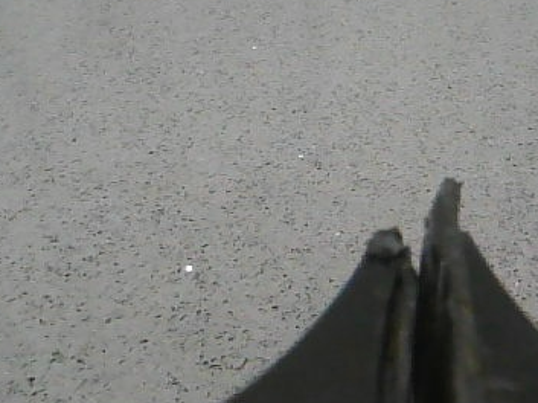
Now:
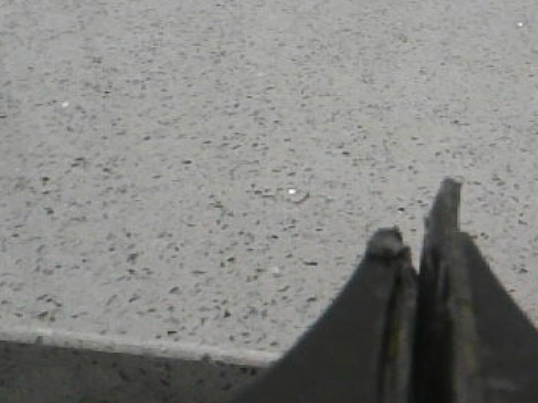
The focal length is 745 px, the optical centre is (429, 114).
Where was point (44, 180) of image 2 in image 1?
[30, 380]
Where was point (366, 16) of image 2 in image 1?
[284, 141]
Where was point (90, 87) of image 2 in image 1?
[52, 270]
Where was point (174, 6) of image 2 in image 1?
[112, 160]
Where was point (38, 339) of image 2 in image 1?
out of view
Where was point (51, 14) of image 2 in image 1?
[4, 188]
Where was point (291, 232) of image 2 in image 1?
hidden
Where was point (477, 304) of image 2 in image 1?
on the gripper
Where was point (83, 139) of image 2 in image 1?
[54, 330]
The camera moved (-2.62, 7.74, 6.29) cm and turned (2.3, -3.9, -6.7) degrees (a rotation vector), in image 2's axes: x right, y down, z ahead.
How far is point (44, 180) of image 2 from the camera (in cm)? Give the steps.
Same point in image 1: (30, 380)
Lens distortion: small
Corrected for the turn = (30, 380) rotated by (-2.3, 3.9, 6.7) degrees = (59, 359)
Parallax in y = 359 - 180 = 179 px
Pixels from centre = 359 - 114 = 245 px
Depth = (focal length · move down - pixels from centre · move ahead) / parallax = (745 · 7.74 - 245 · 6.29) / 179 = (5766.3 - 1541.05) / 179 = 4225.25 / 179 = 23.6 cm
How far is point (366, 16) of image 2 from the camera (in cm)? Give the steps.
Same point in image 1: (284, 141)
Lens distortion: small
Corrected for the turn = (284, 141) rotated by (-2.3, 3.9, 6.7) degrees = (332, 156)
Parallax in y = 156 - 16 = 140 px
Pixels from centre = 156 - 114 = 42 px
Depth = (focal length · move down - pixels from centre · move ahead) / parallax = (745 · 7.74 - 42 · 6.29) / 140 = (5766.3 - 264.18) / 140 = 5502.12 / 140 = 39.3 cm
